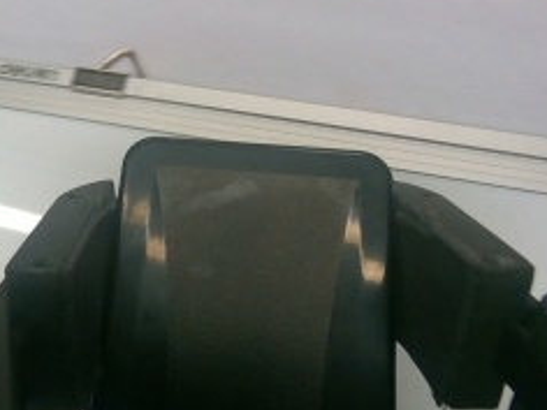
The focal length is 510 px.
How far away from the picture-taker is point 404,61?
0.183 meters

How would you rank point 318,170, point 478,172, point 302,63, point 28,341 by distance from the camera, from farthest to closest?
point 302,63
point 478,172
point 318,170
point 28,341

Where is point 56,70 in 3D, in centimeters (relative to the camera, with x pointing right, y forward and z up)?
(-7.3, 16.3, 4.5)

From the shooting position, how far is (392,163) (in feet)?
0.519

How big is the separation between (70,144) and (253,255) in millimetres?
104

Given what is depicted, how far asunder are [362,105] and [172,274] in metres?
0.116

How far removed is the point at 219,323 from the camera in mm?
78

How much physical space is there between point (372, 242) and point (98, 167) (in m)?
0.103

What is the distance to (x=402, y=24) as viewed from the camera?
0.617 feet

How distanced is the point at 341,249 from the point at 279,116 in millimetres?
86

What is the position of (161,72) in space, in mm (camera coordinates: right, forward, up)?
(-41, 180, 48)

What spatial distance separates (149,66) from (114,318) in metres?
0.125

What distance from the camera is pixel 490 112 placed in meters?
0.177

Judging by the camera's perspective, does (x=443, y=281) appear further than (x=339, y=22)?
No

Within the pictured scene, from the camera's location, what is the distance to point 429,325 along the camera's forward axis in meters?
0.080

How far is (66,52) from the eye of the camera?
0.598 feet

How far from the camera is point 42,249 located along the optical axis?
0.069 metres

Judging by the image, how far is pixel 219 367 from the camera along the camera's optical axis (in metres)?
0.075

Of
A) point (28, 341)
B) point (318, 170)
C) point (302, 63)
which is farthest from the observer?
point (302, 63)

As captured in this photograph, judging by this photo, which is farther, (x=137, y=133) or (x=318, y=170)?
(x=137, y=133)

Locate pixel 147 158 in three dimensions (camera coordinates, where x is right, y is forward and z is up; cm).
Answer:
(-2.2, 8.7, 0.8)

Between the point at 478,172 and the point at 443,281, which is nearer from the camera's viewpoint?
the point at 443,281

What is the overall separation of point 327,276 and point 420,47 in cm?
13.0
